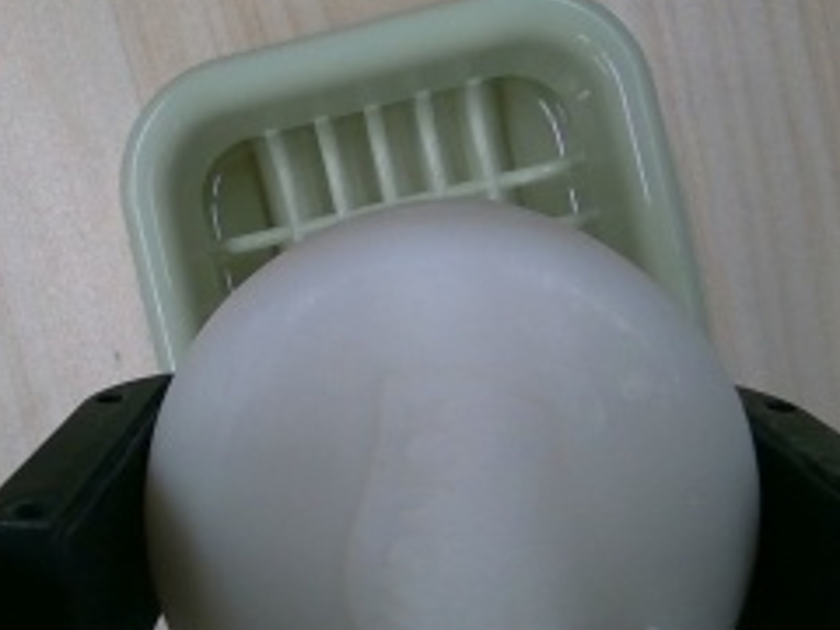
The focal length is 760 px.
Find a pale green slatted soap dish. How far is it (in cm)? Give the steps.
Location: (477, 96)
Opposite edges: (124, 199), (663, 146)
Size in pixels = √((663 − 124)² + (199 − 146)²) = 542 px
True size ≈ 8.3 cm
Distance from the camera = focal length × true size ÷ size in pixels = 760 × 8.3 ÷ 542 = 11.6 cm
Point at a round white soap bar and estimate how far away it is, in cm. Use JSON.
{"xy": [453, 502], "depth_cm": 6.9}
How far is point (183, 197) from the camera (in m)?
0.122
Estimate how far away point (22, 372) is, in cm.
15.4
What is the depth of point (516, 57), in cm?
11.7
